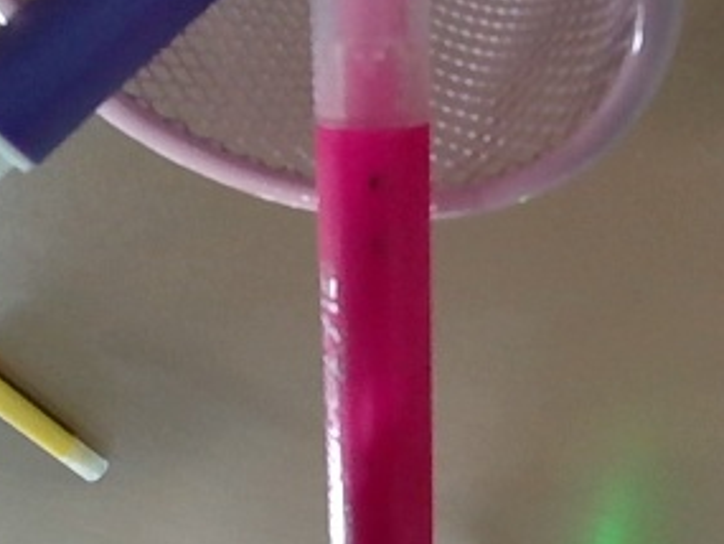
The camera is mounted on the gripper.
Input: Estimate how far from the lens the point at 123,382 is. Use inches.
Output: ~20 in
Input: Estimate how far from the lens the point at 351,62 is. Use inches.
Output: ~4 in
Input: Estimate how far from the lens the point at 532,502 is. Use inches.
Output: ~20 in
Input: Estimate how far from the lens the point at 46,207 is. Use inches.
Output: ~15 in
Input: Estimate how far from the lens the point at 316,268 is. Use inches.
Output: ~14 in
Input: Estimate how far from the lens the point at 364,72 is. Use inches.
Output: ~4 in
